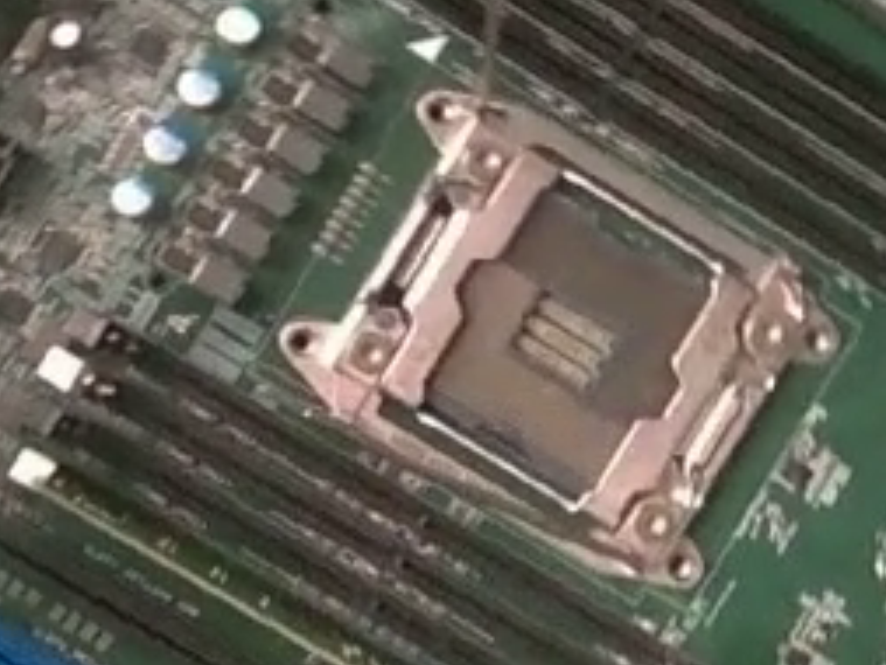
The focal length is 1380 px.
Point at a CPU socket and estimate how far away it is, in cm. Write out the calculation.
Location: (562, 337)
Edges: (394, 241), (736, 441)
Size in pixels = √((736 − 394)² + (441 − 241)²) = 396 px
Actual size ≈ 8.4 cm
Depth = focal length × actual size ÷ size in pixels = 1380 × 8.4 ÷ 396 = 29.3 cm
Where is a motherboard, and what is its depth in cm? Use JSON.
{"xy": [397, 334], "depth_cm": 29.1}
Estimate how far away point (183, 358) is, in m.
0.290
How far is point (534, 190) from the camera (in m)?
0.287
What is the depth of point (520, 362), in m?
0.291
